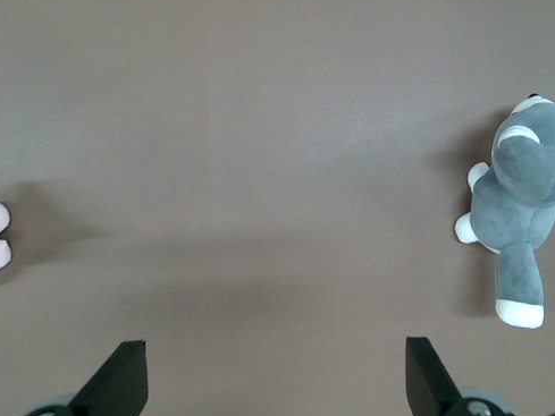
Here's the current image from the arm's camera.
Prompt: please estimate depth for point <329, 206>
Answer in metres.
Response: 0.610 metres

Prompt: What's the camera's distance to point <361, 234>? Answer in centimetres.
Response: 61.0 centimetres

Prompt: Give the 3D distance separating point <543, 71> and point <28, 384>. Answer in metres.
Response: 0.852 metres

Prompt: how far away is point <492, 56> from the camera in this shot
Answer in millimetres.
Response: 574 millimetres

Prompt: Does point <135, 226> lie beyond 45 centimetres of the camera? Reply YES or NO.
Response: YES

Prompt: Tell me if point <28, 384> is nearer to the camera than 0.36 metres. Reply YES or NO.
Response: NO

